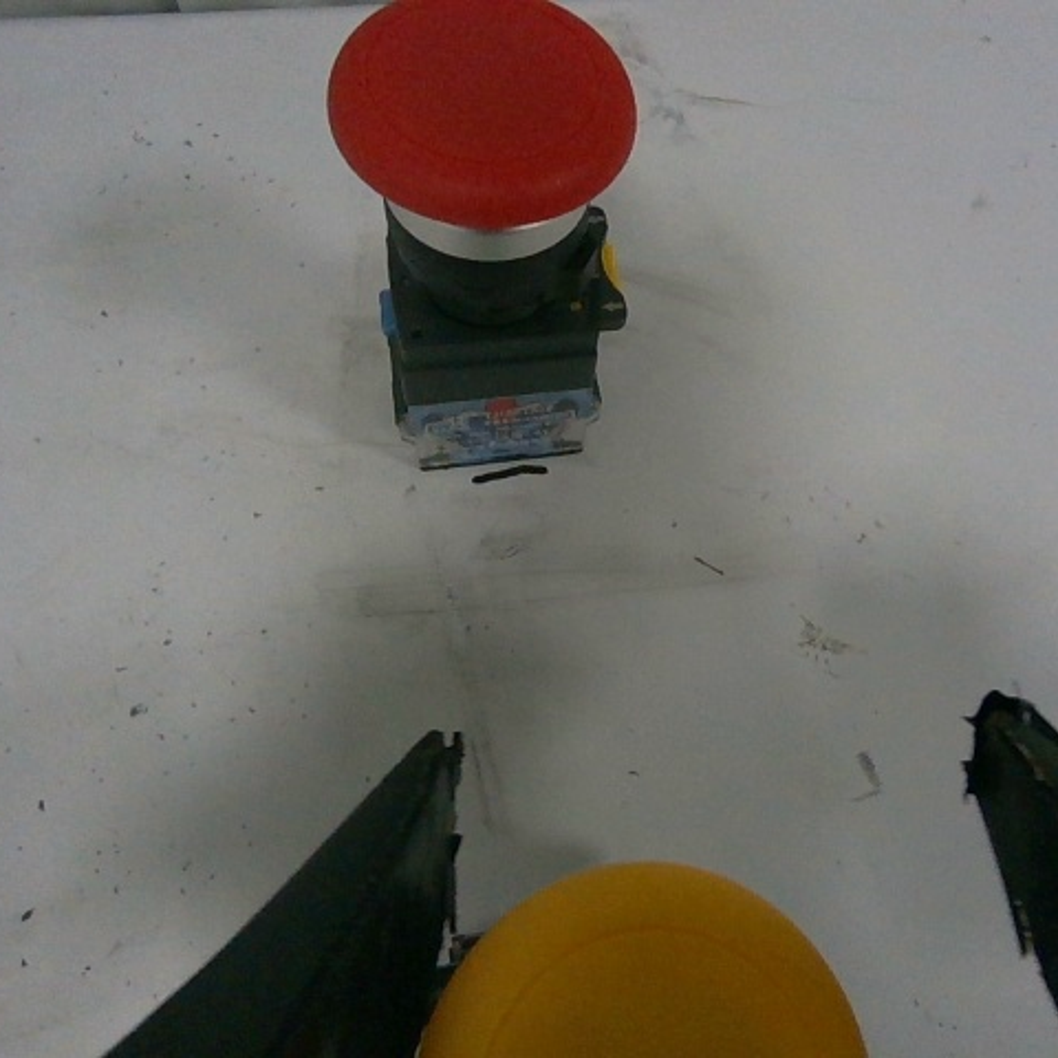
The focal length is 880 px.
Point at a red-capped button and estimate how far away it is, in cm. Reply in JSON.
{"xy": [483, 113], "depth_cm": 10.9}
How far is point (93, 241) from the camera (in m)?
0.181
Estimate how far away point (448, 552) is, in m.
0.164
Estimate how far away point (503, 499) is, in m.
0.169
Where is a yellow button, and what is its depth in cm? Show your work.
Location: (644, 970)
Edge pixels: (463, 959), (825, 959)
Size in pixels = 825 - 463 = 362 px
Physical size ≈ 3.2 cm
Depth = focal length × physical size / size in pixels = 880 × 3.2 / 362 = 7.8 cm
